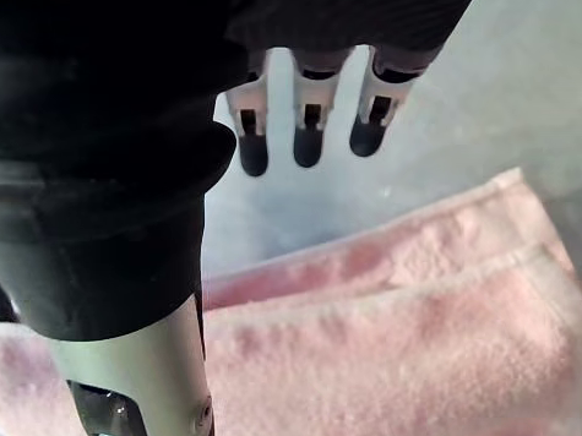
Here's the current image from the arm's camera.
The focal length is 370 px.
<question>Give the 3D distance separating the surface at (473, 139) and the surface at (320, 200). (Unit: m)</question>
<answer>distance from the surface at (473, 139) to the surface at (320, 200) is roughly 0.116 m</answer>
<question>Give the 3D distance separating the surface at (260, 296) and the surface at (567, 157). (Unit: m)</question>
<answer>distance from the surface at (260, 296) to the surface at (567, 157) is roughly 0.241 m</answer>
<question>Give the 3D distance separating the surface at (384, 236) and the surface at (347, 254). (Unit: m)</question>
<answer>distance from the surface at (384, 236) to the surface at (347, 254) is roughly 0.029 m</answer>
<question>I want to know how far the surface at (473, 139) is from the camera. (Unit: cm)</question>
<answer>The depth of the surface at (473, 139) is 26.0 cm.</answer>
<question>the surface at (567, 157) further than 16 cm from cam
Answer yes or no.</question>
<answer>yes</answer>
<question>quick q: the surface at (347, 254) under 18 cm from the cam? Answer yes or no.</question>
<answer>no</answer>
